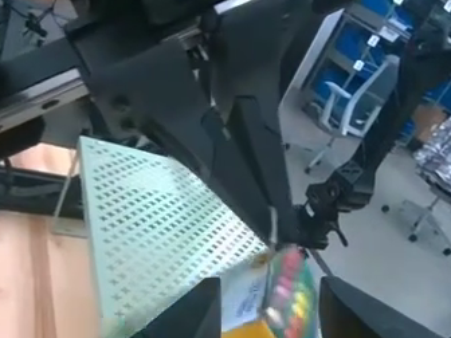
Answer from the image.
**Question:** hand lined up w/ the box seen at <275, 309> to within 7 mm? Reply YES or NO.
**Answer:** NO

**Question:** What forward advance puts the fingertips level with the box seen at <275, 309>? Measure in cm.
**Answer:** around 2.2 cm

